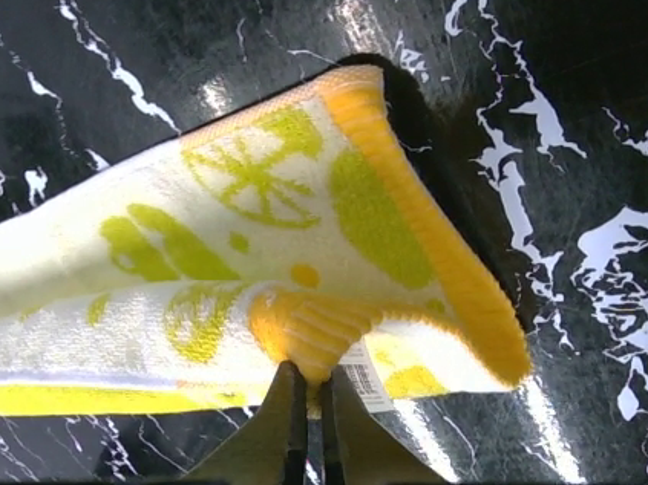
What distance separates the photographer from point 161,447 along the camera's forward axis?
35.1 cm

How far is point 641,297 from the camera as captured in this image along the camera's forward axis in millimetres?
174

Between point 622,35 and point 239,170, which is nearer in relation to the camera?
point 622,35

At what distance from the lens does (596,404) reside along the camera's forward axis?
0.204 m

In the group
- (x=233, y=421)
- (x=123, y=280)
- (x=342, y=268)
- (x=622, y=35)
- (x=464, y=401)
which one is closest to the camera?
(x=622, y=35)

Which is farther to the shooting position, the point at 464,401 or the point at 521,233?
the point at 464,401

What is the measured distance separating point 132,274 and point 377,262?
0.112m

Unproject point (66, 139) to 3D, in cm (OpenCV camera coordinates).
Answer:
(-9.6, -3.8, 22.6)

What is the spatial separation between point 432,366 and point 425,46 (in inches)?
4.01

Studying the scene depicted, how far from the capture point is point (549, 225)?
17.2 cm

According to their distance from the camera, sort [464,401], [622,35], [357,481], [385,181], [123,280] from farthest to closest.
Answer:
[123,280]
[464,401]
[385,181]
[622,35]
[357,481]

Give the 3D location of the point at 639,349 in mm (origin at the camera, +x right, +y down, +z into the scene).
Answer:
(99, 34, 185)

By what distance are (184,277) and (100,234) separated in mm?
40

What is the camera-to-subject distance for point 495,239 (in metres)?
0.182

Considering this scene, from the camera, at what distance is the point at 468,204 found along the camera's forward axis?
0.179 meters

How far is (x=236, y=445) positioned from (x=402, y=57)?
0.367 feet

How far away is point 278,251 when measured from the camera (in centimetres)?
21.0

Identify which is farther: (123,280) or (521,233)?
(123,280)

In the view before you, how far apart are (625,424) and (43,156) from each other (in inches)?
9.40

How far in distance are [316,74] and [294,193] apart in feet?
0.125

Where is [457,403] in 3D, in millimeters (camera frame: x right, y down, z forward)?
(52, 63, 230)

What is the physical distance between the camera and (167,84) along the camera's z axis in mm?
194

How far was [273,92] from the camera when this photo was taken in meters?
0.182
